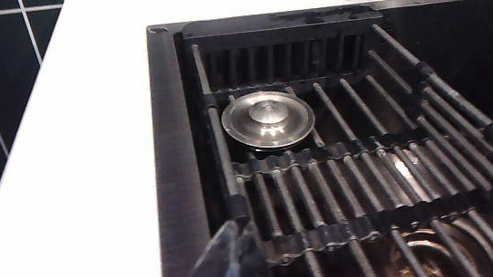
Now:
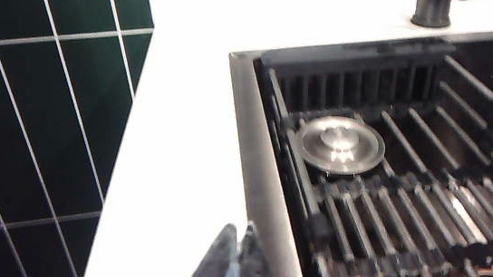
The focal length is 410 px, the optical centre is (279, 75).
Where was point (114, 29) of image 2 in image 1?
[17, 6]
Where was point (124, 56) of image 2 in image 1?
[31, 35]
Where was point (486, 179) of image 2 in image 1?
[412, 143]
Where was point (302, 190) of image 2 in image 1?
[222, 171]
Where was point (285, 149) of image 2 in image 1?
[208, 128]
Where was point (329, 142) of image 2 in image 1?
[258, 118]
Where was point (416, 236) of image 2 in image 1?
[344, 206]
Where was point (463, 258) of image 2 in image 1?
[390, 224]
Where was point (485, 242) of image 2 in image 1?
[411, 204]
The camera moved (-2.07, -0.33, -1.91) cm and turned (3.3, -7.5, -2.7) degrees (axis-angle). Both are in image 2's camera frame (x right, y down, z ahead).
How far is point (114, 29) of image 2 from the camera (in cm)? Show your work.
Match in image 1: (17, 6)
Lens distortion: small
With the camera's turn undone = (17, 6) rotated by (-3.3, 7.5, 2.7) degrees = (92, 24)
Disparity in x = 92 − 114 = -22 px
Pixels from centre = 92 − 279 = -187 px
Depth = (focal length × move right − pixels from centre × move ahead) ÷ disparity = (410 × (-2.07) − (-187) × (-1.91)) ÷ (-22) = (-848.7 − 357.17) ÷ (-22) = -1205.87 ÷ (-22) = 54.8 cm
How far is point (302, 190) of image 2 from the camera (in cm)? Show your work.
Match in image 1: (222, 171)
Lens distortion: small
With the camera's turn undone = (222, 171) rotated by (-3.3, 7.5, 2.7) degrees = (271, 194)
Disparity in x = 271 − 302 = -31 px
Pixels from centre = 271 − 279 = -8 px
Depth = (focal length × move right − pixels from centre × move ahead) ÷ disparity = (410 × (-2.07) − (-8) × (-1.91)) ÷ (-31) = (-848.7 − 15.28) ÷ (-31) = -863.98 ÷ (-31) = 27.9 cm
